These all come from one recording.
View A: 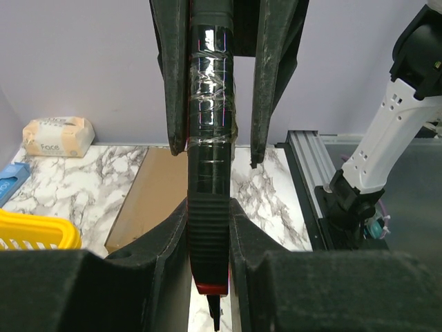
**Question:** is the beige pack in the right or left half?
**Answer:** left

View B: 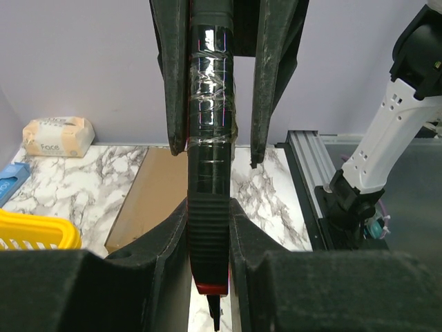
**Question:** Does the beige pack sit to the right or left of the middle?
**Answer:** left

